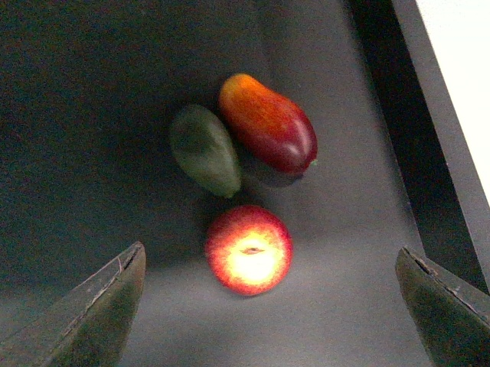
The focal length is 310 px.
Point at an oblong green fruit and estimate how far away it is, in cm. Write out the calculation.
Position in the image: (204, 150)
Endpoints: (179, 110), (231, 196)
Span in the image = sqrt((231 - 179)**2 + (196 - 110)**2) = 100 px
True span ~ 10.3 cm
Depth = focal length * true span / span in the image = 310 * 10.3 / 100 = 31.9 cm
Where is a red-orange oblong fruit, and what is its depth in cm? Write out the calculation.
Position in the image: (268, 123)
Endpoints: (223, 84), (312, 163)
Span in the image = sqrt((312 - 223)**2 + (163 - 84)**2) = 119 px
True span ~ 12.6 cm
Depth = focal length * true span / span in the image = 310 * 12.6 / 119 = 32.8 cm
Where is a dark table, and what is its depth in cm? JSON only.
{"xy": [93, 115], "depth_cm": 33.6}
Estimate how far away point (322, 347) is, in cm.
29.1
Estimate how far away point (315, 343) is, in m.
0.292
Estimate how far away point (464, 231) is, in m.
0.272
